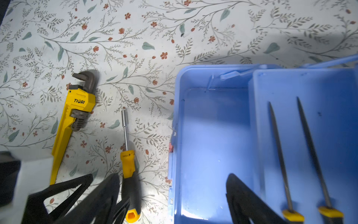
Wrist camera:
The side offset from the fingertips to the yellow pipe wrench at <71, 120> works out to 20.4 centimetres to the left.
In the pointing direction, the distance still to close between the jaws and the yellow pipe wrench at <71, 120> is 16.1 centimetres.
